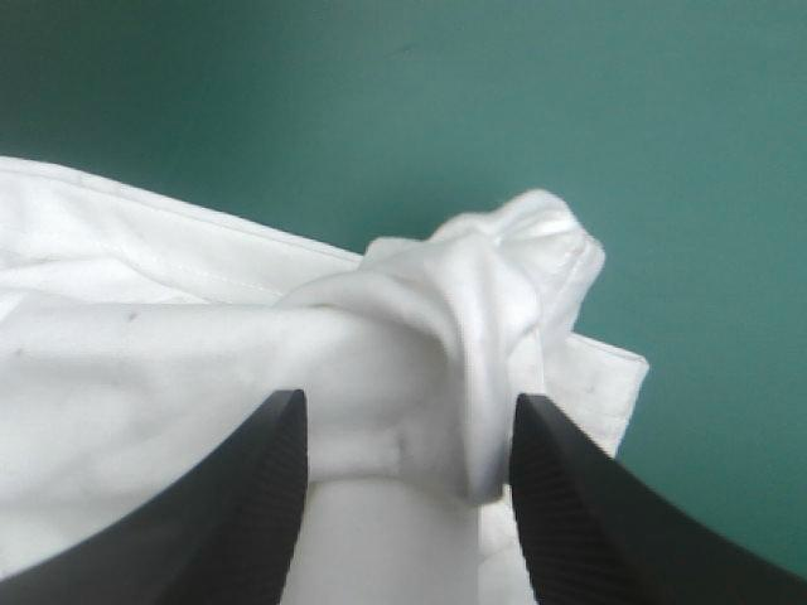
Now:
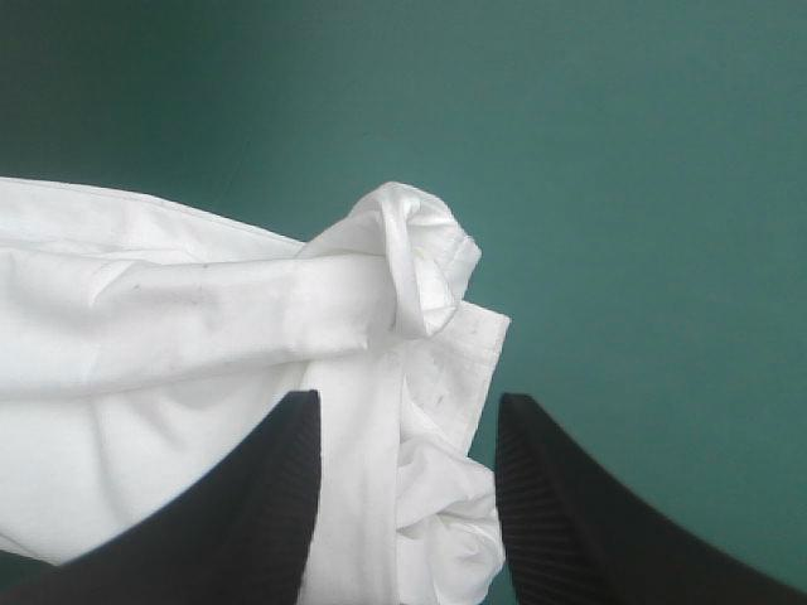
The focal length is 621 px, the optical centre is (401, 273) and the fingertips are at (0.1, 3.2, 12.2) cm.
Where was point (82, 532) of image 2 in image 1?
out of view
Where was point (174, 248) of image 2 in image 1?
[105, 255]
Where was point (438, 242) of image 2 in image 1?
[544, 262]
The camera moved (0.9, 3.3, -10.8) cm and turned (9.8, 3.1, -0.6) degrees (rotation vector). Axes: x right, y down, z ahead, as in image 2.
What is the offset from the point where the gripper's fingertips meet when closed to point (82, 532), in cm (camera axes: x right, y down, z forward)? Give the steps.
Match in image 1: out of view, so can't triangulate
Estimated depth ~ 24.6 cm
Right of the camera = (x - centre x) * depth / focal length = (82 - 401) * 24.6 / 621 = -12.6 cm
Down from the camera = (y - centre y) * depth / focal length = (532 - 273) * 24.6 / 621 = 10.3 cm
Offset = (right, down, depth) - fingertips = (-12.6, 10.3, 24.6) - (0.1, 3.2, 12.2) = (-12.7, 7.1, 12.4) cm
Would the fingertips close on that exact spot? no
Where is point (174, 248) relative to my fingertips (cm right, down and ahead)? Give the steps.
Match in image 1: (105, 255)
Lens distortion: small
With the camera's turn undone = (105, 255) rotated by (-9.8, -3.1, 0.6) degrees = (59, 359)
Disparity in x = 59 - 174 = -115 px
Pixels from centre = 59 - 401 = -342 px
Depth = (focal length * move right - pixels from centre * move ahead) / disparity = (621 * 0.9 - (-342) * (-10.8)) / (-115) = (558.9 - 3693.6) / (-115) = -3134.7 / (-115) = 27.3 cm
Right of the camera = (x - centre x) * depth / focal length = (174 - 401) * 27.3 / 621 = -10.0 cm
Down from the camera = (y - centre y) * depth / focal length = (248 - 273) * 27.3 / 621 = -1.1 cm
Offset = (right, down, depth) - fingertips = (-10.0, -1.1, 27.3) - (0.1, 3.2, 12.2) = (-10.1, -4.3, 15.1) cm
Would the fingertips close on that exact spot? no
